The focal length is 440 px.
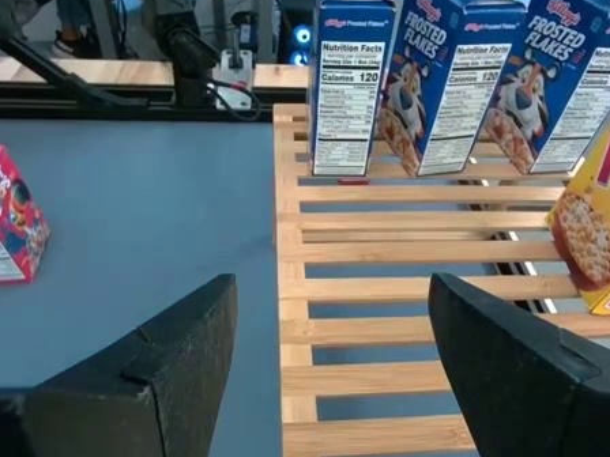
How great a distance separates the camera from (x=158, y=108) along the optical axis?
63.9cm

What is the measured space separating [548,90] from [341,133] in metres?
0.15

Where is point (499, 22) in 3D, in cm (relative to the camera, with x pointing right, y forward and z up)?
(11.0, 24.8, 11.7)

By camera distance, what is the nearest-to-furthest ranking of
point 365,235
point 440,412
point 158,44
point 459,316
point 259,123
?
point 459,316 → point 365,235 → point 440,412 → point 158,44 → point 259,123

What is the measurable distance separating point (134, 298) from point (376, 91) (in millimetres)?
313

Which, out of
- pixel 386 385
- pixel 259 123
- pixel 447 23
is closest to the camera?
pixel 386 385

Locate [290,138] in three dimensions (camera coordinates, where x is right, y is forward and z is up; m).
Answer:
(-0.011, 0.354, 0.073)

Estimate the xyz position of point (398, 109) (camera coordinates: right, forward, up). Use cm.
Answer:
(6.9, 32.5, 8.8)

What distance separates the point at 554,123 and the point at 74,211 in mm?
493

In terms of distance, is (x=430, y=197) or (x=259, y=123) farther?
(x=259, y=123)

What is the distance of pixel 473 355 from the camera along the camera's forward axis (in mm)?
87

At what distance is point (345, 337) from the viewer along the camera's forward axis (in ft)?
0.76

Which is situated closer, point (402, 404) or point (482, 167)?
point (482, 167)

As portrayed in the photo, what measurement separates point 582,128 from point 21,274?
50.3 cm

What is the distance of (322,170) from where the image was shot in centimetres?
31.2

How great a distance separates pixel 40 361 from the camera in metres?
0.39

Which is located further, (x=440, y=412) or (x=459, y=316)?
(x=440, y=412)

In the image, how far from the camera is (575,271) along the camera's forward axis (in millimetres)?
267

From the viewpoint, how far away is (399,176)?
326 mm

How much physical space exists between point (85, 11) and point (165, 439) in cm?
214.7

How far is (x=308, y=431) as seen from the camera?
0.20 metres

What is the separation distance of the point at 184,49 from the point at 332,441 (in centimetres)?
51.2

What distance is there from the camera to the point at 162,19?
1.747 feet
